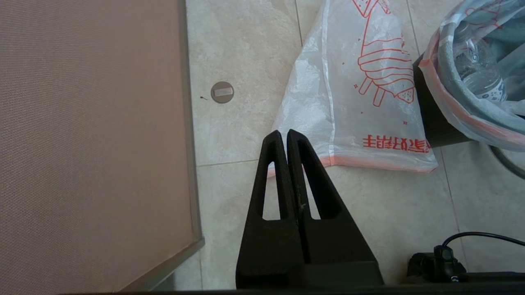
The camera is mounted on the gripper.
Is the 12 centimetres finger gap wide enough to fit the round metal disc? Yes.
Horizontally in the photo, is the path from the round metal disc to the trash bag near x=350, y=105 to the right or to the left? right
